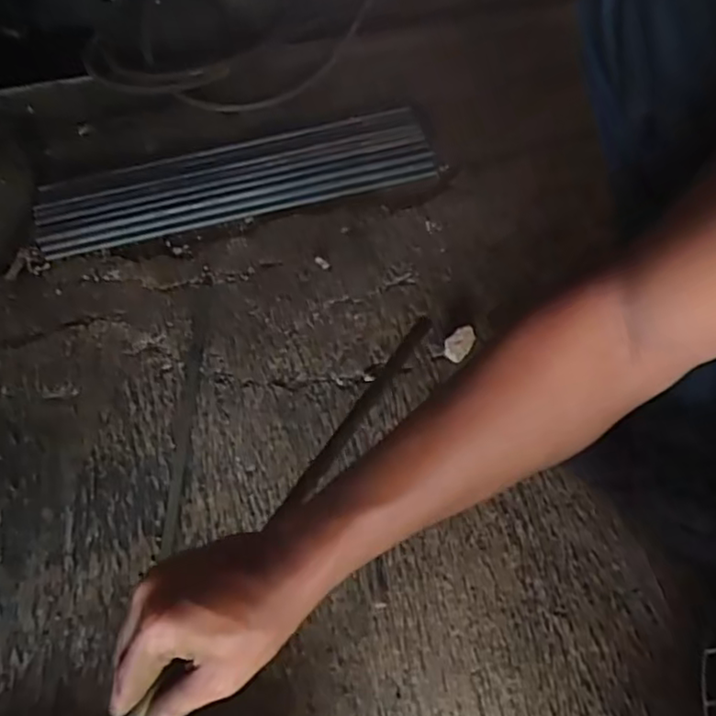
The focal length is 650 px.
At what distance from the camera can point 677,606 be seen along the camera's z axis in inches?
22.37

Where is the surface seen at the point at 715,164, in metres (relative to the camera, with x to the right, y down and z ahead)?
(0.162, -0.088, 0.297)

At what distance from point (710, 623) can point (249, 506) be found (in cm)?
41.7

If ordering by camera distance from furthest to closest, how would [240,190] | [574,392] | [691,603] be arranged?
[240,190] > [691,603] > [574,392]

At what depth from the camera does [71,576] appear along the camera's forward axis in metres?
0.604

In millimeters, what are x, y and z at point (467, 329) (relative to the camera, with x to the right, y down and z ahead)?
(117, -31, 699)

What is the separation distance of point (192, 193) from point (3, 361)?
1.015 feet

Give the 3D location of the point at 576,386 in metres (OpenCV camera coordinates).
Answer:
(0.120, 0.016, 0.359)

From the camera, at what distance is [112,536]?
620 mm

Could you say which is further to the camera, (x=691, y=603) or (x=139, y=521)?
(x=139, y=521)

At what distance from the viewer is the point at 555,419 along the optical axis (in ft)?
1.202

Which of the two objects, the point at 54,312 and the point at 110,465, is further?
the point at 54,312

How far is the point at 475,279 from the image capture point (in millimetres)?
772

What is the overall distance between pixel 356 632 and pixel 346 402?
0.738ft

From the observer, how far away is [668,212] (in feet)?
1.070

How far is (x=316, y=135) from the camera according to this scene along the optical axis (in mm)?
884

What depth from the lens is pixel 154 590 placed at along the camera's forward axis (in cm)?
35.0

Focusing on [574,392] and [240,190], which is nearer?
[574,392]

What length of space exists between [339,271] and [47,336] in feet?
1.125

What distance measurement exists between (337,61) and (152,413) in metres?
0.701

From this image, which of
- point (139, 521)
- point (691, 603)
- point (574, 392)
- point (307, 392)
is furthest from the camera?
point (307, 392)

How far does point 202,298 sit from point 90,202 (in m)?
0.228

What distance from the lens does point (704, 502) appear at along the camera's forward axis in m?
0.491
